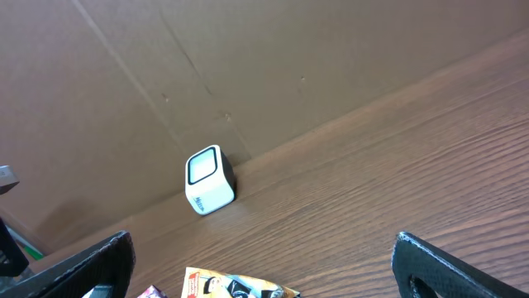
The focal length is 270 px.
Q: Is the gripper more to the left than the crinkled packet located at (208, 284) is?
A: no
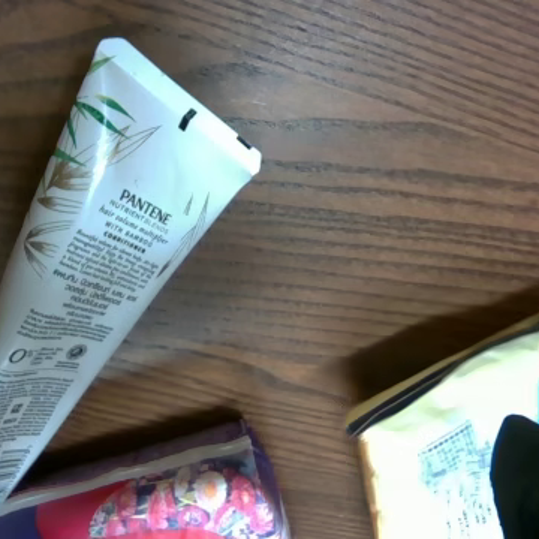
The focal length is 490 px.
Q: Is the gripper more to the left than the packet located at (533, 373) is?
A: yes
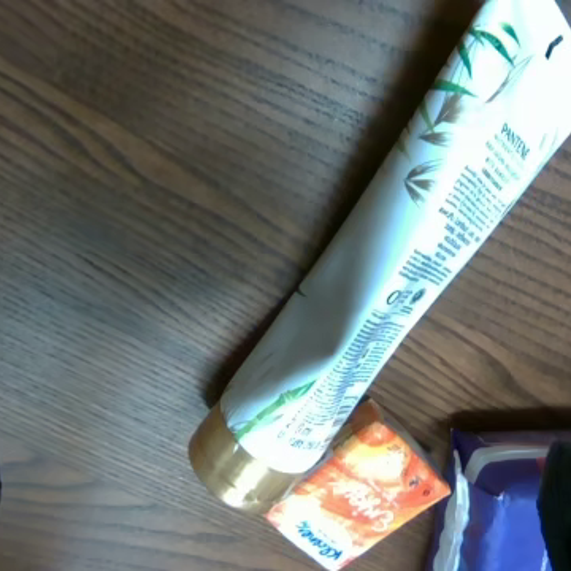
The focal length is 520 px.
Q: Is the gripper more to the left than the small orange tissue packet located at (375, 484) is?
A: yes
